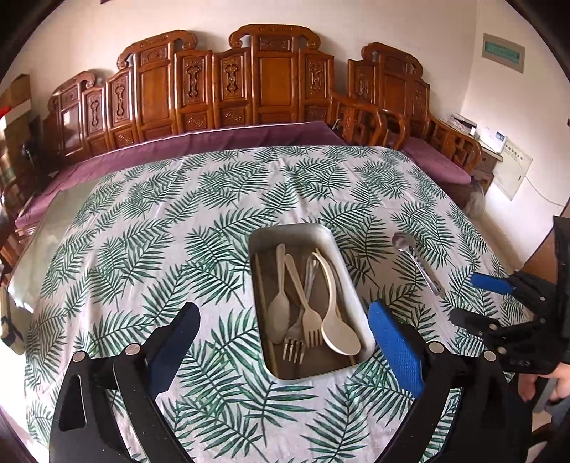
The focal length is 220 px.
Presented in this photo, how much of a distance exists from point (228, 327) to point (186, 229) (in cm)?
20.9

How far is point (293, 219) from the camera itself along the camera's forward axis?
410mm

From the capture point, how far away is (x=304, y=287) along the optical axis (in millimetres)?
311

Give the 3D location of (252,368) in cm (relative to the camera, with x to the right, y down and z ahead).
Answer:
(-3.9, 15.1, 23.2)

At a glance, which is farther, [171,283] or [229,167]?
[229,167]

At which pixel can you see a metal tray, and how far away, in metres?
(262, 237), 0.323 metres

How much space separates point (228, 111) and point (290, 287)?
1141mm

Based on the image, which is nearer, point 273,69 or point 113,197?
point 113,197

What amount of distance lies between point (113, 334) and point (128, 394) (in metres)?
0.288

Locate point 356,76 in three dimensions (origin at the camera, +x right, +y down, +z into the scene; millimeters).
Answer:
(446, -1040, 1024)

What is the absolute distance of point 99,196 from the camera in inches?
17.80

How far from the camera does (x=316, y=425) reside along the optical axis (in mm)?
185

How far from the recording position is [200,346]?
0.243 m

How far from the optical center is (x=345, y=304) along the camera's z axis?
28.3 cm

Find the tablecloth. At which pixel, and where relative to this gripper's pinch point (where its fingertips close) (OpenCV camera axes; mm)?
[142,228], offset (-289, -64, 247)

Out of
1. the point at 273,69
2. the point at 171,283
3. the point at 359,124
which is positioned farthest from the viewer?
the point at 273,69

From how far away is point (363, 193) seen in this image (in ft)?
1.602

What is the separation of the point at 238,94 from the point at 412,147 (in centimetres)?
103.4

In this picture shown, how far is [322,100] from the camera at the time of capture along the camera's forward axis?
3.589ft

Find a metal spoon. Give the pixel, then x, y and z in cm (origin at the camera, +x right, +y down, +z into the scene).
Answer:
[416, 261], at (24.3, 3.6, 35.1)
